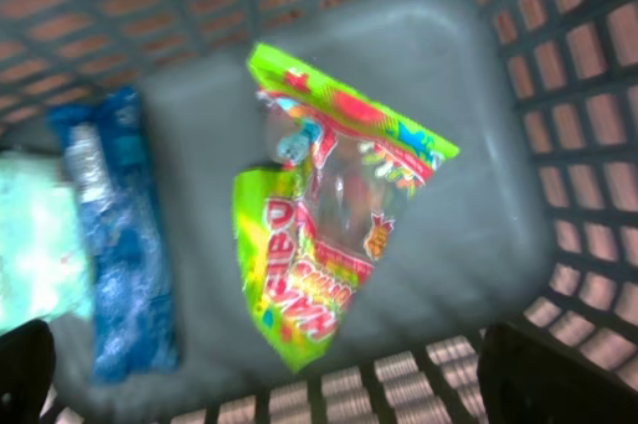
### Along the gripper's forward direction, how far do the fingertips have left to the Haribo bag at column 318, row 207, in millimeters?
About 143 millimeters, forward only.

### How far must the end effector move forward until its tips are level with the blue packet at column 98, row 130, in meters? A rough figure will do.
Still 0.18 meters.

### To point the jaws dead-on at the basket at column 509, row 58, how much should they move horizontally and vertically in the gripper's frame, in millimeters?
Move 150 millimeters right and 44 millimeters up.

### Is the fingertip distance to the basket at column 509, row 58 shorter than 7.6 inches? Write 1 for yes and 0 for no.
0

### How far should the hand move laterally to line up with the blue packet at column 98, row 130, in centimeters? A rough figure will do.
Looks like 10 centimeters left.

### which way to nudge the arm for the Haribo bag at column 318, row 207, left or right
Right, no doubt.

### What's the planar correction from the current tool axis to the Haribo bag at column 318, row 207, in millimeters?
Go 33 millimeters right and 36 millimeters down.

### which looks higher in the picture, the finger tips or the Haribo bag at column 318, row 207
The Haribo bag at column 318, row 207 is higher in the picture.

